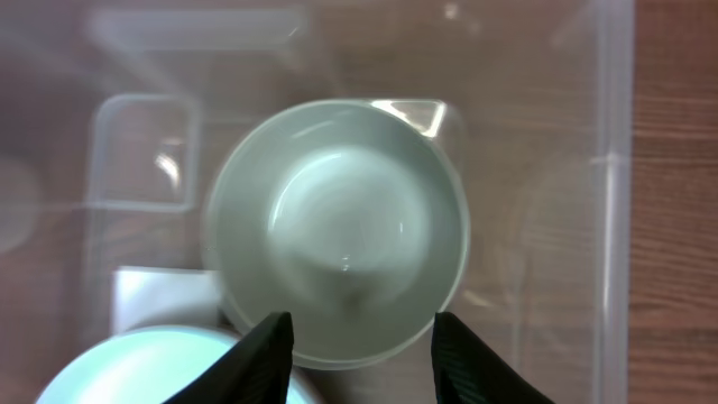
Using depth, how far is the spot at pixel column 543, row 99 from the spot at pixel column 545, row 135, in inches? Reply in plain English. They're about 0.9 in apart.
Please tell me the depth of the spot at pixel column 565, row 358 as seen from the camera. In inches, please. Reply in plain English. It's roughly 8.2 in from the lens.
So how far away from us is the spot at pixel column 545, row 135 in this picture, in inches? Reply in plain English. 8.6 in, roughly.
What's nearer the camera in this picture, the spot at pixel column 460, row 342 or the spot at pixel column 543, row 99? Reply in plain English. Should be the spot at pixel column 460, row 342.
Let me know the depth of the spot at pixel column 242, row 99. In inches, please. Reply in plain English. 9.4 in or so.
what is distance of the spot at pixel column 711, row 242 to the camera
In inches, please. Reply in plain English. I'd estimate 8.1 in.
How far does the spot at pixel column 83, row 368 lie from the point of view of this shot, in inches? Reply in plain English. Somewhere near 8.1 in.
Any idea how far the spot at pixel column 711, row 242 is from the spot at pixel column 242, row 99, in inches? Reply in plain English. 11.5 in or so.
